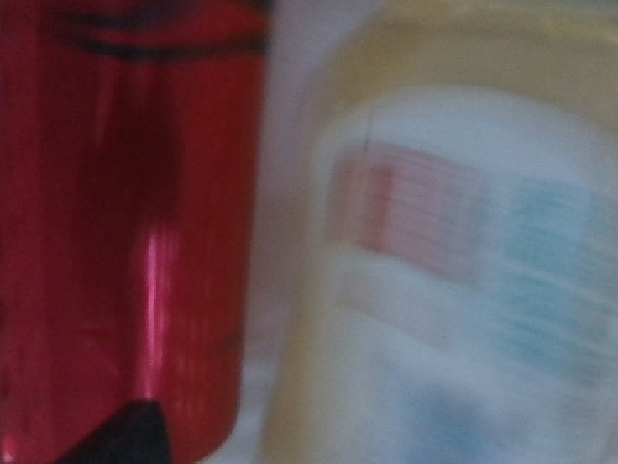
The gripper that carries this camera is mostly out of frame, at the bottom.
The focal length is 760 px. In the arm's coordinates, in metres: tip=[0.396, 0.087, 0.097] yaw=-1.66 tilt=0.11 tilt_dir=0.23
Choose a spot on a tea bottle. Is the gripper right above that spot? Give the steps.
Tea bottle: pixel (467, 288)
Spot straight below the gripper: (410, 309)
Gap right in the picture ≈ 0.015 m
Gap up in the picture ≈ 0.005 m
Picture right, in the arm's axes = (cos(yaw), sin(yaw)) = (cos(-1.66), sin(-1.66)) = (-0.089, -0.996)
Picture up, in the arm's axes = (-sin(yaw), cos(yaw)) = (0.996, -0.089)
Move = gap right * picture right + gap up * picture up = 0.015 * (-0.089, -0.996) + 0.005 * (0.996, -0.089) = (0.004, -0.015) m
Target = tip + move = (0.396, 0.087) + (0.004, -0.015) = (0.400, 0.072) m
Length of the move = sqrt(0.004^2 + (-0.015)^2) = 0.016 m
Lined up (within 0.02 m)? 0.016 < 0.02, so yes
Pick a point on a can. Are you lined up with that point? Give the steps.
Can: pixel (99, 205)
Spot straight below the gripper: (410, 309)
Gap right in the picture ≈ -0.064 m
Gap up in the picture ≈ 0.031 m
Picture right, in the arm's axes = (cos(yaw), sin(yaw)) = (cos(-1.66), sin(-1.66)) = (-0.089, -0.996)
Picture up, in the arm's axes = (-sin(yaw), cos(yaw)) = (0.996, -0.089)
Move = gap right * picture right + gap up * picture up = -0.064 * (-0.089, -0.996) + 0.031 * (0.996, -0.089) = (0.037, 0.061) m
Target = tip + move = (0.396, 0.087) + (0.037, 0.061) = (0.433, 0.148) m
Length of the move = sqrt(0.037^2 + 0.061^2) = 0.071 m
Lined up (within 0.02 m)? 0.071 >= 0.02, so no
